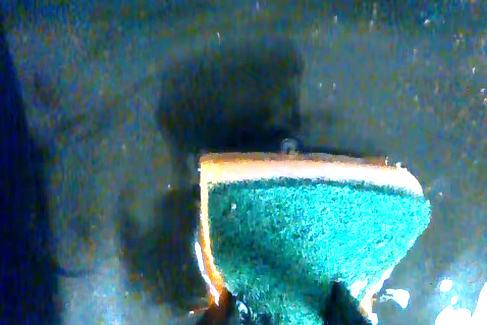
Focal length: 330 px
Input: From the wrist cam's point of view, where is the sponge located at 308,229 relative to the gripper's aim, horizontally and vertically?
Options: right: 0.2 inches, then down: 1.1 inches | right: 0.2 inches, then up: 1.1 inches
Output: right: 0.2 inches, then up: 1.1 inches
